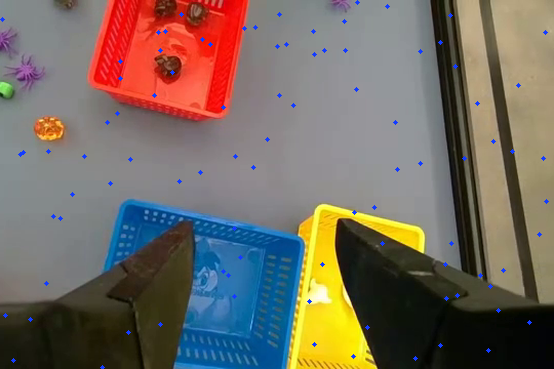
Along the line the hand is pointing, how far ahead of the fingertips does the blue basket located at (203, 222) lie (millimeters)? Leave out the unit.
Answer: 144
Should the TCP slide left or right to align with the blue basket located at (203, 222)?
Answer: left
